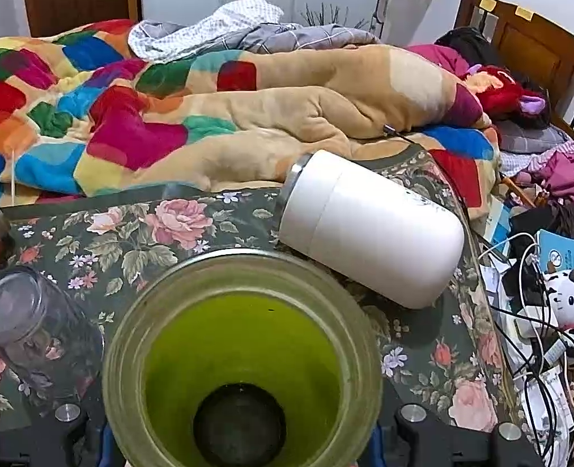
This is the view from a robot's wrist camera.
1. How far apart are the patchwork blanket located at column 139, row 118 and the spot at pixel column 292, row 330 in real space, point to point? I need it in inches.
22.9 in
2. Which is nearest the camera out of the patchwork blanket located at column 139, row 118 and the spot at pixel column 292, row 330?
the spot at pixel column 292, row 330
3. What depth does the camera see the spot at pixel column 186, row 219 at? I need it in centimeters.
30.9 cm
